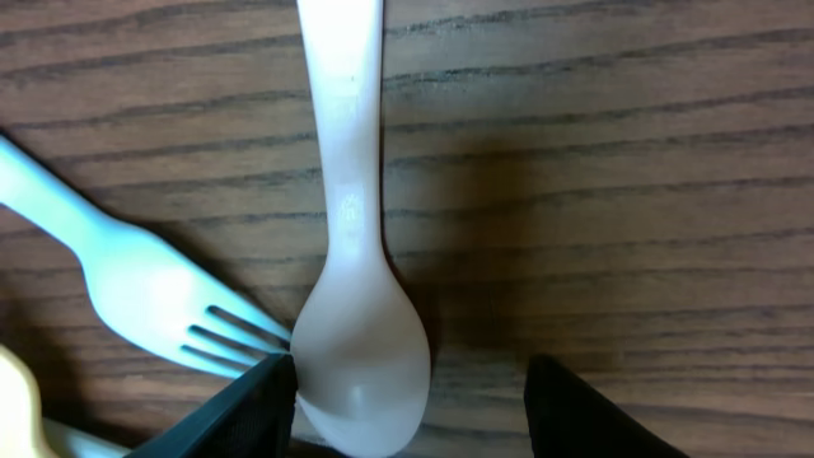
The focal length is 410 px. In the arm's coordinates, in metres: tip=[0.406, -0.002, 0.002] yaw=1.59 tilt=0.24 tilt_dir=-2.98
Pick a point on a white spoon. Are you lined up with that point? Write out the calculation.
White spoon: pixel (360, 349)
Going straight down, the gripper lands at: (403, 368)
Error right in the picture ≈ -0.010 m
Error up in the picture ≈ 0.005 m
Picture right, in the arm's axes = (cos(yaw), sin(yaw)) = (cos(1.59), sin(1.59)) = (-0.019, 1.000)
Picture up, in the arm's axes = (-sin(yaw), cos(yaw)) = (-1.000, -0.019)
Move = error right * picture right + error up * picture up = -0.010 * (-0.019, 1.000) + 0.005 * (-1.000, -0.019) = (-0.005, -0.010) m
Goal = tip + move = (0.406, -0.002) + (-0.005, -0.010) = (0.401, -0.012) m
Length of the move = sqrt((-0.005)^2 + (-0.010)^2) = 0.011 m
Lined up (within 0.02 m)? 0.011 < 0.02, so yes
